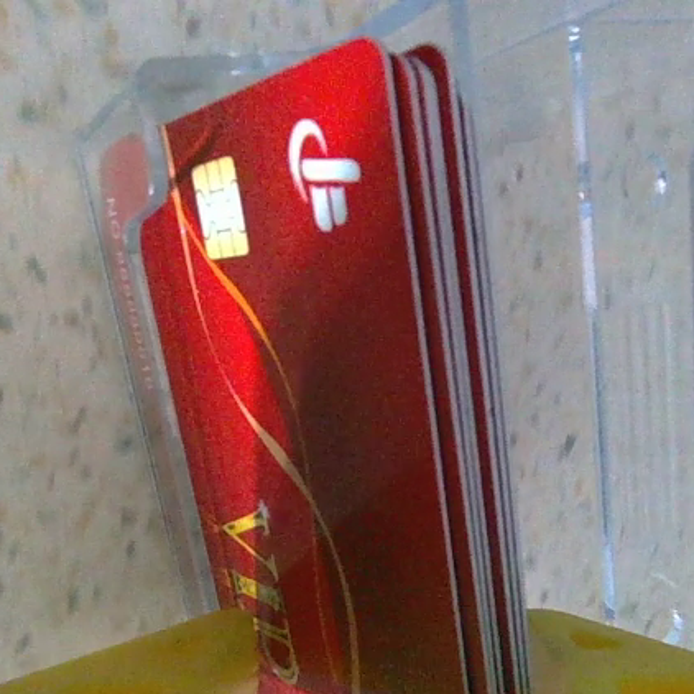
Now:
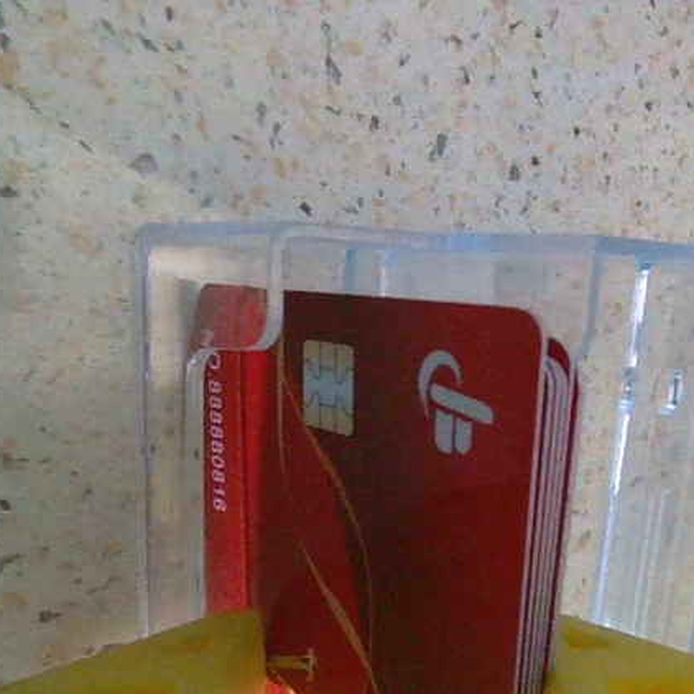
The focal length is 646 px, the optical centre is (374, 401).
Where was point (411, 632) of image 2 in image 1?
moved
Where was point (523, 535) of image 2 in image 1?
moved
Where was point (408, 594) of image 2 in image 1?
moved
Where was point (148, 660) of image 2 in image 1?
on the gripper
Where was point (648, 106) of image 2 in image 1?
out of view
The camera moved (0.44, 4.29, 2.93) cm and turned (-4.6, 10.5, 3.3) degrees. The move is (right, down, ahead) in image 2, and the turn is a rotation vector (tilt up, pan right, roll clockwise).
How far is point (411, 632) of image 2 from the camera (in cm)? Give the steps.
Match in image 1: it moved, so can't triangulate
Estimated depth: about 7.3 cm
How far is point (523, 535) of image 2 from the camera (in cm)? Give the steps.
Match in image 1: it moved, so can't triangulate
Estimated depth: about 6.2 cm
